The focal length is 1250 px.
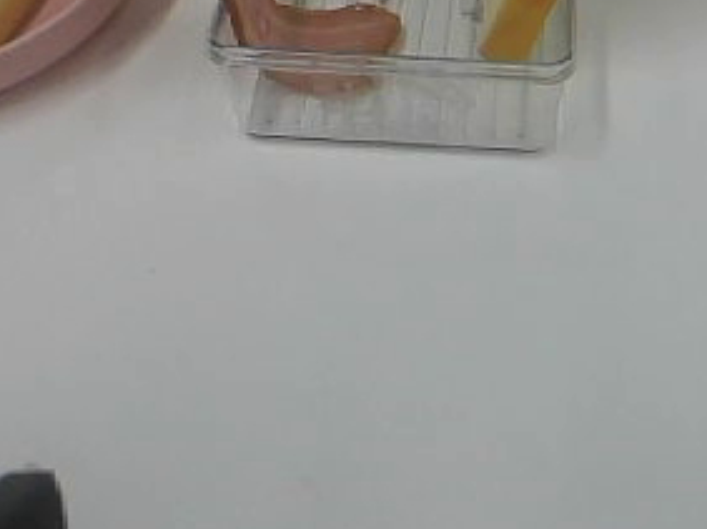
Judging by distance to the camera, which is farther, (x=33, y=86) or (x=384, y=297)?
(x=33, y=86)

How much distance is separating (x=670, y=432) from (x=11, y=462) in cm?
20.8

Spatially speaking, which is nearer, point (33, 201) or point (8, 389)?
point (8, 389)

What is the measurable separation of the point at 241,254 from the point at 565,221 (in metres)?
0.118

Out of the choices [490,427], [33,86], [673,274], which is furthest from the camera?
[33,86]

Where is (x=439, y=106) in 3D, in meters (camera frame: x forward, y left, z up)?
(0.463, -0.032, 0.059)

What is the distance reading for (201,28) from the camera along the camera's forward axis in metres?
0.528

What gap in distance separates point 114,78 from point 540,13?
0.174 m

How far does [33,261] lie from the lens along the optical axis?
1.492ft

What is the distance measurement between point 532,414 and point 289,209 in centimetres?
12.3

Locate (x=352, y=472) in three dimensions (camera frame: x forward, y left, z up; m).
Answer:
(0.395, 0.000, -0.065)

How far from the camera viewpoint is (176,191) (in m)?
0.472

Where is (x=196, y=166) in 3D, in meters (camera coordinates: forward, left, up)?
(0.479, 0.059, 0.037)

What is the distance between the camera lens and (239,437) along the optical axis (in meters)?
0.405

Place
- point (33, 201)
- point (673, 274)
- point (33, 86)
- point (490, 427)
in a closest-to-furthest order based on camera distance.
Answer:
point (490, 427) → point (673, 274) → point (33, 201) → point (33, 86)

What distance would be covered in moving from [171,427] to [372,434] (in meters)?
0.065

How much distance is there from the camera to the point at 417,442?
1.310 ft

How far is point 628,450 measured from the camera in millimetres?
393

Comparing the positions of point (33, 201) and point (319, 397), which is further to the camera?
point (33, 201)

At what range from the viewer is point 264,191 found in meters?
0.469

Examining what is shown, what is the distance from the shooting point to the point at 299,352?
42.4 centimetres

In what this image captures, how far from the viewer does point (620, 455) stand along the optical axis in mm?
392

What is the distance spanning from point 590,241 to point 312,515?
0.141 meters
